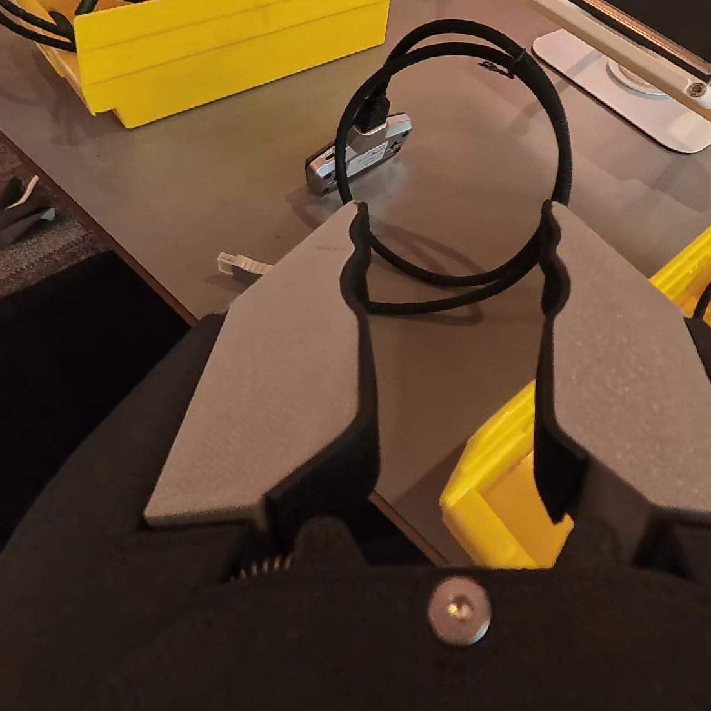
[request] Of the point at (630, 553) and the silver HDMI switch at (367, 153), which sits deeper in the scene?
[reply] The silver HDMI switch at (367, 153)
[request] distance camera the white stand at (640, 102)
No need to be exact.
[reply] 458 mm
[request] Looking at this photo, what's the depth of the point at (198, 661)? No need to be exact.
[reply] 56 mm
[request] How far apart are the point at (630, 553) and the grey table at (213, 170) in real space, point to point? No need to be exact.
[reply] 423 mm
